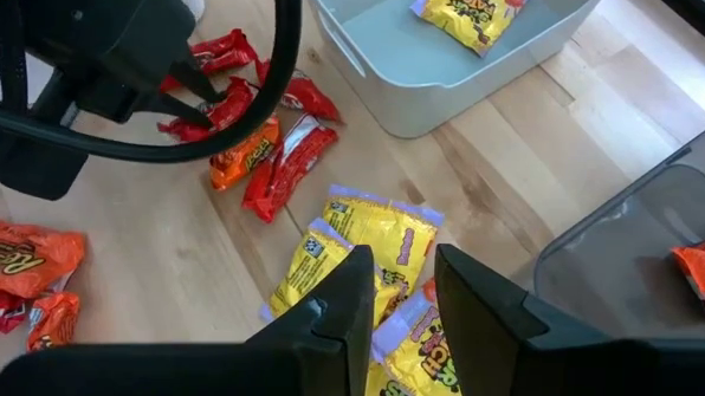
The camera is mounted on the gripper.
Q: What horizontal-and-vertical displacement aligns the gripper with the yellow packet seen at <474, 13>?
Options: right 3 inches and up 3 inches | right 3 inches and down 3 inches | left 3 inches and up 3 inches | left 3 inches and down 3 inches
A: right 3 inches and up 3 inches
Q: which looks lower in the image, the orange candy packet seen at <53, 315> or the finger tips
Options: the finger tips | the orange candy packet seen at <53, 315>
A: the orange candy packet seen at <53, 315>
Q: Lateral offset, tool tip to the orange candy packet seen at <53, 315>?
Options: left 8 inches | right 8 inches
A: left 8 inches
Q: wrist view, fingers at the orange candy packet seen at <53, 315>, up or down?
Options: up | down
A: down
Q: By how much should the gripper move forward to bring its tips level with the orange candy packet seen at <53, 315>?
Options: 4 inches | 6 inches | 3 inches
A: 4 inches
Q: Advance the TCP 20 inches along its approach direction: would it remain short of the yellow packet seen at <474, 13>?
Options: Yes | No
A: No
